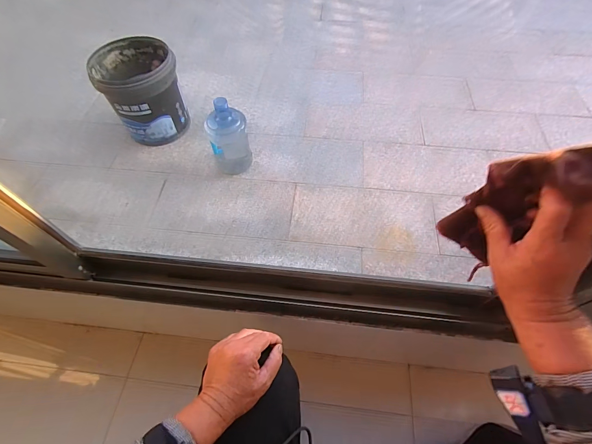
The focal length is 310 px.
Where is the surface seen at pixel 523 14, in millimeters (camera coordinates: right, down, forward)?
(1478, -1343, 1998)

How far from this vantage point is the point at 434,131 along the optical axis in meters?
1.569

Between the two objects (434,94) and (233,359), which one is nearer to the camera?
(233,359)

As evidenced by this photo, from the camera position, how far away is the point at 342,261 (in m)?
1.200

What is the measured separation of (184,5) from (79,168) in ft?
4.996

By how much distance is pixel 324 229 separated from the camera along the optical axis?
4.217 ft

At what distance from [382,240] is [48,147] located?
5.394 feet

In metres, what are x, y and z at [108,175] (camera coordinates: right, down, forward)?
(-0.872, -0.216, 1.432)

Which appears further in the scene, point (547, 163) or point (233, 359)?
point (233, 359)

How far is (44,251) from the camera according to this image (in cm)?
54.6

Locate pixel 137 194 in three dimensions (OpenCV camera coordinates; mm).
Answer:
(-714, -125, 1386)

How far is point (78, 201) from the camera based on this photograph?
4.350 feet

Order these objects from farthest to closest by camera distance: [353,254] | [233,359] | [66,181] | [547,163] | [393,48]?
[393,48]
[66,181]
[353,254]
[233,359]
[547,163]

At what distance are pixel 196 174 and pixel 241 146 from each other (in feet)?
0.911

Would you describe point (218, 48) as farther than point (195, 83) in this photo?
Yes

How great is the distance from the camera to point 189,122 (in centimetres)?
158.9

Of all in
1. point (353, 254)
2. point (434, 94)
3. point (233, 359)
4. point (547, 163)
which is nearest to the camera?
point (547, 163)

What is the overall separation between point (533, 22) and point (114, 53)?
8.034 feet

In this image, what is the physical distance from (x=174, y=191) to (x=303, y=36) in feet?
4.622

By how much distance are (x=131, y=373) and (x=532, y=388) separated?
38.01 inches

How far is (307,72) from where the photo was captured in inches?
73.58

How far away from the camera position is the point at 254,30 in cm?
209.2

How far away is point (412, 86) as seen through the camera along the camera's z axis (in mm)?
1751
